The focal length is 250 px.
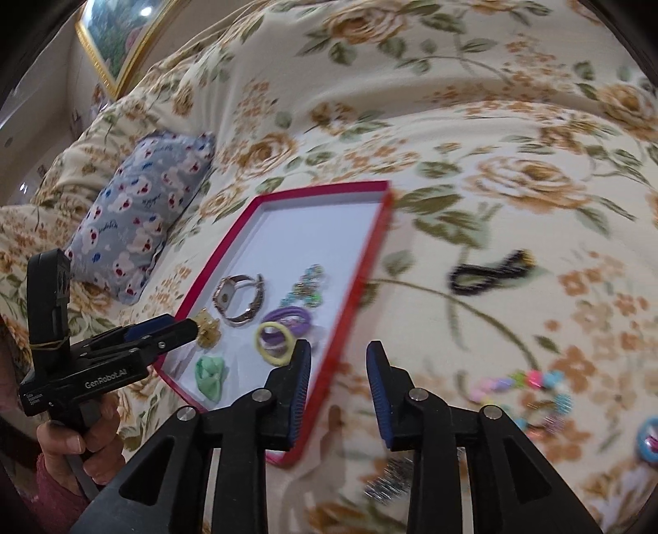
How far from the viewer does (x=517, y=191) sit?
0.695 ft

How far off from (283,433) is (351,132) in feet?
1.715

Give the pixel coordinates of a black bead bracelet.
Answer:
(489, 270)

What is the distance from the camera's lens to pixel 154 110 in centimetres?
57.2

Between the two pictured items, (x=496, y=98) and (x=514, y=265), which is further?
(x=496, y=98)

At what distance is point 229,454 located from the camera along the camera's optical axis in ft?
0.164

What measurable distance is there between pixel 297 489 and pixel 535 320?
0.206m

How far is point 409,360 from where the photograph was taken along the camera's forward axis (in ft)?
0.546

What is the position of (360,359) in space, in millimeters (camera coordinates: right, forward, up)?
(20, 184, -58)

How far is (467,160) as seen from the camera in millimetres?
274

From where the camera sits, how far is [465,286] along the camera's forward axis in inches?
7.36

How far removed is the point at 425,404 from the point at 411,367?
0.303 ft

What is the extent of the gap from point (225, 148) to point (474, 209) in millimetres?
648

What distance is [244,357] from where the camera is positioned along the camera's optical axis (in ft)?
0.744

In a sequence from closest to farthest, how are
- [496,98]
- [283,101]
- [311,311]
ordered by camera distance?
1. [311,311]
2. [496,98]
3. [283,101]

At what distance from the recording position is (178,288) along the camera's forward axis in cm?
39.9

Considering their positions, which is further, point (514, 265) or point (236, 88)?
point (236, 88)

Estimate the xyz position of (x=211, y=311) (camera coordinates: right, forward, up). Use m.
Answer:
(-0.152, 0.286, -0.037)
